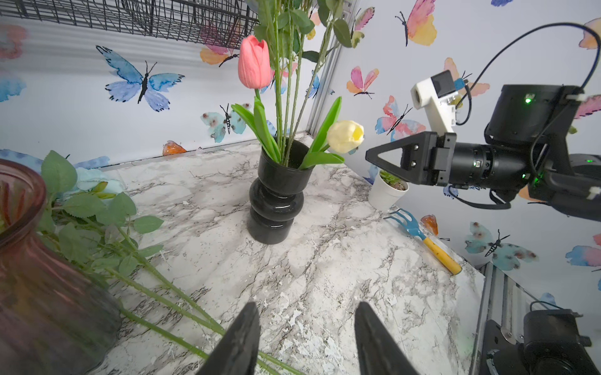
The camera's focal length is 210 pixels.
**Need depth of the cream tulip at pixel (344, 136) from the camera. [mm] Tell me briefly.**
The depth is 218 mm.

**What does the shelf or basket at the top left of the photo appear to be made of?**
Dark wire mesh, apparently metal

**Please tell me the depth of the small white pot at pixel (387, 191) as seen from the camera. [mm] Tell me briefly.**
Depth: 577 mm.

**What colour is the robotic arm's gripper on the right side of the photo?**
The gripper on the right is black.

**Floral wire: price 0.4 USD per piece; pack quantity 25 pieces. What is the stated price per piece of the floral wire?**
The stated price of the floral wire is 0.4 USD per piece.

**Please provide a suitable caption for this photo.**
A robotic arm reaches towards a vase of flowers on a table, in front of walls covered in butterflies.

